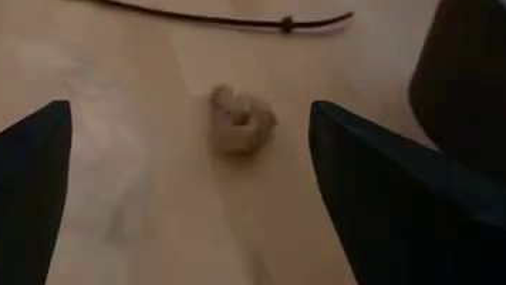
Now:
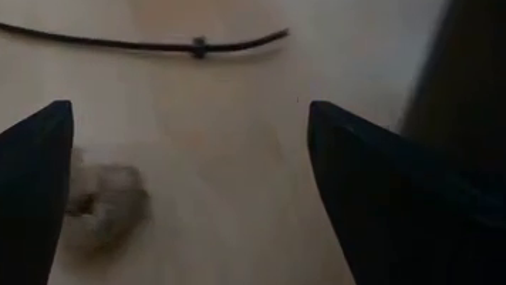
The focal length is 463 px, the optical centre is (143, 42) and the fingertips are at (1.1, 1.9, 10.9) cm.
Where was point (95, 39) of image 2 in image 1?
[208, 17]
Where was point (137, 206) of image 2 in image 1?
[268, 128]
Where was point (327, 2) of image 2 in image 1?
out of view
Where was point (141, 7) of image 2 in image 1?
out of view
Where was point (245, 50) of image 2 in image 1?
[322, 27]
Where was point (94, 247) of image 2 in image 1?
[242, 150]
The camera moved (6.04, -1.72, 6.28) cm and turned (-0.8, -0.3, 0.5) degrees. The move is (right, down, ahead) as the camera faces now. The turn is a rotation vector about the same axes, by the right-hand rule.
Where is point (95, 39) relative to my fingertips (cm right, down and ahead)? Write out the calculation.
Match in image 1: (208, 17)
Lens distortion: small
Corrected for the turn = (208, 17) rotated by (0.8, 0.3, -0.5) degrees = (210, 10)
Shift in x = 210 - 95 = 115 px
Pixels from centre = 210 - 143 = 67 px
Depth = (focal length * move right - pixels from centre * move ahead) / shift = (463 * 6.04 - 67 * 6.28) / 115 = (2796.52 - 420.76) / 115 = 2375.76 / 115 = 20.7 cm
Right of the camera = (x - centre x) * depth / focal length = (95 - 143) * 20.7 / 463 = -2.1 cm
Down from the camera = (y - centre y) * depth / focal length = (39 - 42) * 20.7 / 463 = -0.1 cm
From the fingertips = (right, down, depth) - fingertips = (-2.1, -0.1, 20.7) - (1.1, 1.9, 10.9) = (-3.2, -2.0, 9.8) cm
Between the fingers? no
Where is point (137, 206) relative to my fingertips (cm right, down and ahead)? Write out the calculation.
Match in image 1: (268, 128)
Lens distortion: small
Corrected for the turn = (268, 128) rotated by (0.8, 0.3, -0.5) degrees = (271, 120)
Shift in x = 271 - 137 = 134 px
Pixels from centre = 271 - 143 = 128 px
Depth = (focal length * move right - pixels from centre * move ahead) / shift = (463 * 6.04 - 128 * 6.28) / 134 = (2796.52 - 803.84) / 134 = 1992.68 / 134 = 14.9 cm
Right of the camera = (x - centre x) * depth / focal length = (137 - 143) * 14.9 / 463 = -0.2 cm
Down from the camera = (y - centre y) * depth / focal length = (206 - 42) * 14.9 / 463 = 5.3 cm
From the fingertips = (right, down, depth) - fingertips = (-0.2, 5.3, 14.9) - (1.1, 1.9, 10.9) = (-1.3, 3.4, 4.0) cm
Between the fingers? no
